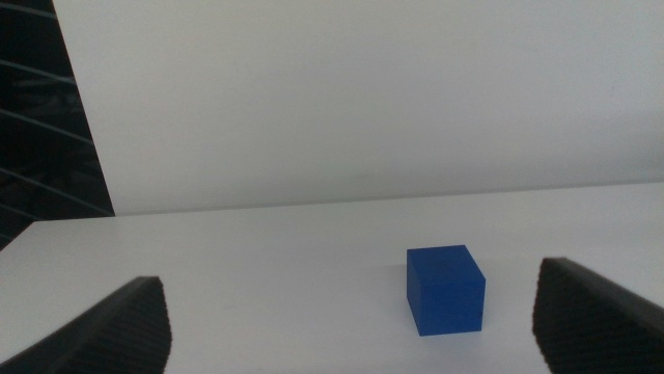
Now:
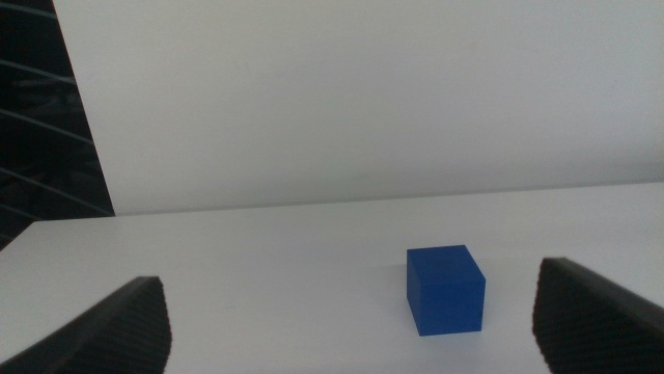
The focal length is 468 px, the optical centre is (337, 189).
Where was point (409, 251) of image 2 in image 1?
[409, 252]
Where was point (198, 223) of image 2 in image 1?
[198, 223]
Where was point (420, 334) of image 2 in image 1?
[420, 333]
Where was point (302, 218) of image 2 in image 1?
[302, 218]
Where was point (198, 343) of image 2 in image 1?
[198, 343]
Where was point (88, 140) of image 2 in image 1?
[88, 140]
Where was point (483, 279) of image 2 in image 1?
[484, 279]
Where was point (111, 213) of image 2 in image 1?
[111, 213]
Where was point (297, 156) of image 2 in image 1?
[297, 156]
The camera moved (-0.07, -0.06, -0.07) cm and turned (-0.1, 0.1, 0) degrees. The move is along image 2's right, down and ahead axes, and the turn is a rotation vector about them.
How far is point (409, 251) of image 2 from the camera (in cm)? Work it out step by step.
In image 1: (409, 252)
Lens distortion: small
Corrected for the turn = (409, 252) rotated by (0.1, -0.1, 0) degrees = (408, 251)
Disparity in x = 408 − 409 = -1 px, too small to triangulate
Estimated depth ≈ 39.7 cm
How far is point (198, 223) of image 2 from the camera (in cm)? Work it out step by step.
In image 1: (198, 223)
Lens distortion: small
Corrected for the turn = (198, 223) rotated by (0.1, -0.1, 0) degrees = (197, 222)
Disparity in x = 197 − 198 = -1 px, too small to triangulate
Estimated depth ≈ 56.8 cm
